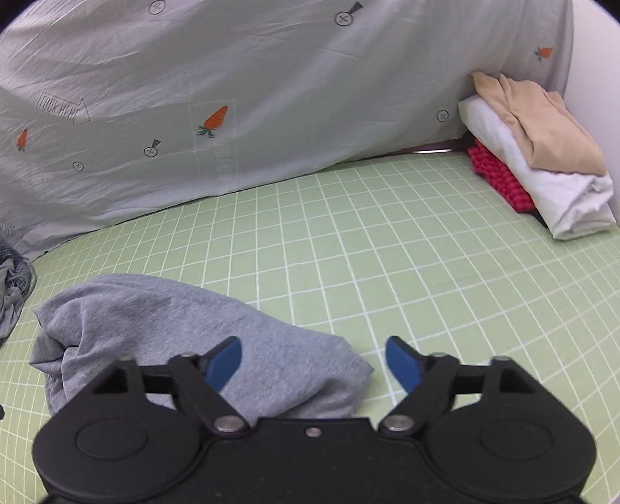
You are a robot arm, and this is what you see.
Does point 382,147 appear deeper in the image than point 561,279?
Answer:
Yep.
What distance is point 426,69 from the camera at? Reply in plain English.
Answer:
37.8 centimeters from the camera.
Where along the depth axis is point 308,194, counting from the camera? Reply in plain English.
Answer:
I'd estimate 47.1 centimeters.
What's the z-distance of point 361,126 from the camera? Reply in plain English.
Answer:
That's 46.1 centimeters.
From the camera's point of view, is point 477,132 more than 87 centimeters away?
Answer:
Nope.
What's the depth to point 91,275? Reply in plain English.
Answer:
It's 40.0 centimeters away.
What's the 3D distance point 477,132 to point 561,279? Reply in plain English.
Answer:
Looks like 30.8 centimeters.
